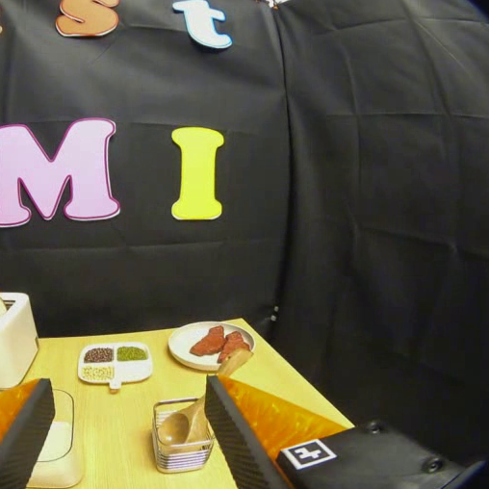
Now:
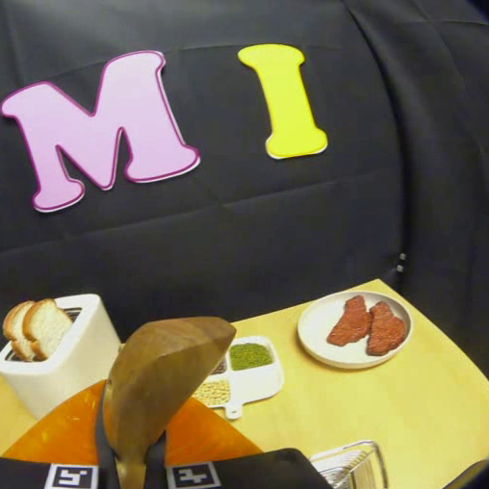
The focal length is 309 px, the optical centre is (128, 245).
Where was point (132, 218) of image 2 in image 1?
[61, 244]
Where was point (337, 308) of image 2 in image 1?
[202, 332]
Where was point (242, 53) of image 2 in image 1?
[175, 132]
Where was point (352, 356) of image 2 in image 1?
[206, 363]
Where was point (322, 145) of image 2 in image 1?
[217, 214]
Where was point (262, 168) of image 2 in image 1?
[165, 224]
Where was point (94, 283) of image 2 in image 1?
[25, 286]
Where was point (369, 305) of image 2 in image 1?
[226, 333]
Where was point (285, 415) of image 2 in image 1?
[151, 393]
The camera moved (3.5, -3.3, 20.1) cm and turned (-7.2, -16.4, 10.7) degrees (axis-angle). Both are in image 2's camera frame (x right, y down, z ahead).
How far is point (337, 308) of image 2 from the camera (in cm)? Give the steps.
In image 1: (202, 332)
Lens distortion: too large to triangulate
Depth by eye ≈ 45.9 cm
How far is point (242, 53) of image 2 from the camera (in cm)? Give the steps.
In image 1: (175, 132)
Lens distortion: too large to triangulate
Depth by eye ≈ 49.7 cm
